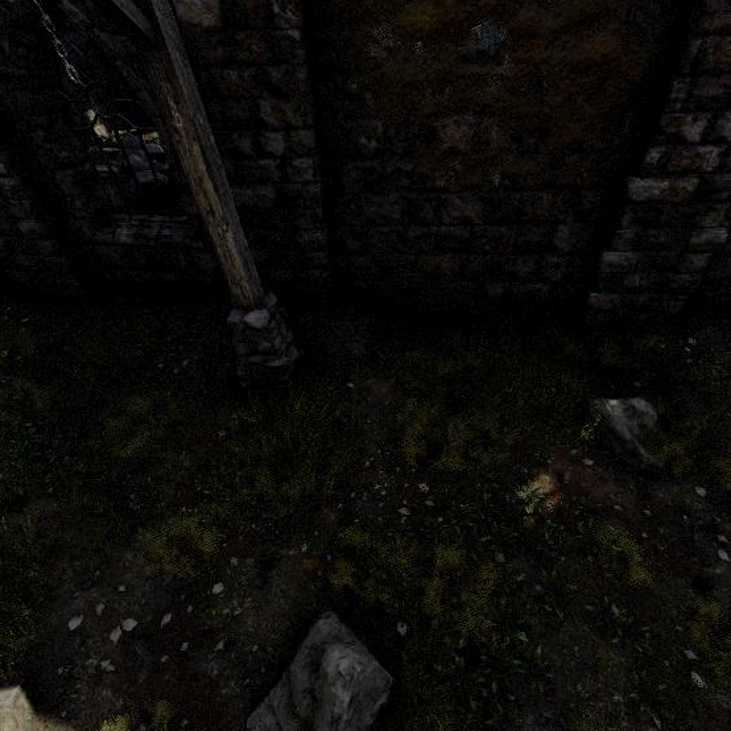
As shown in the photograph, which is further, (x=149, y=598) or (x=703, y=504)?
(x=703, y=504)

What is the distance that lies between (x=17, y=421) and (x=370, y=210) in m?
5.56

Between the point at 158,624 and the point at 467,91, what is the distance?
21.9 feet

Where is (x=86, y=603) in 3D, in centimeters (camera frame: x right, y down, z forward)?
(-260, 222, 379)

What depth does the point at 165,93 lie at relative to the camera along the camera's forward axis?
3803mm

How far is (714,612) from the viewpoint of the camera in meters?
4.14

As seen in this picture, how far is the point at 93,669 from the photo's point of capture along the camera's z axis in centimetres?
343

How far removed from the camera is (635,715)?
3.60 m

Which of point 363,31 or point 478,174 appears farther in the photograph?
point 478,174

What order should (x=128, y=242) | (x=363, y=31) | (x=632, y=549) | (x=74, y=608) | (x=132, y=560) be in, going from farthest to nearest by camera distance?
1. (x=128, y=242)
2. (x=363, y=31)
3. (x=632, y=549)
4. (x=132, y=560)
5. (x=74, y=608)

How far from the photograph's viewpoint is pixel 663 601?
432 cm

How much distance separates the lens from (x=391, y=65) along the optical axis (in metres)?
5.11

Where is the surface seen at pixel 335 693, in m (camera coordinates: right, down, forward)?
(-0.24, 2.62, 3.28)

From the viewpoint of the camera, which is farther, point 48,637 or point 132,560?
point 132,560

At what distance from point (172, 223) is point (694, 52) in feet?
23.5

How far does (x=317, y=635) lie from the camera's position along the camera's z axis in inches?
147

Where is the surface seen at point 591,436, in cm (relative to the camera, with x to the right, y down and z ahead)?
(274, 87, 519)

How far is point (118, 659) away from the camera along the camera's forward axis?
3.52 meters

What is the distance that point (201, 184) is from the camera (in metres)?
4.33

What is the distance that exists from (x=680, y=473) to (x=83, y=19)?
9.05m

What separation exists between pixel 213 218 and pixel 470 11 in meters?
3.56

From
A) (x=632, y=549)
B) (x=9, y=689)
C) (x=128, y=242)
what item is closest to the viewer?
(x=9, y=689)

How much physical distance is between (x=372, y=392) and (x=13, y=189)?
626 cm
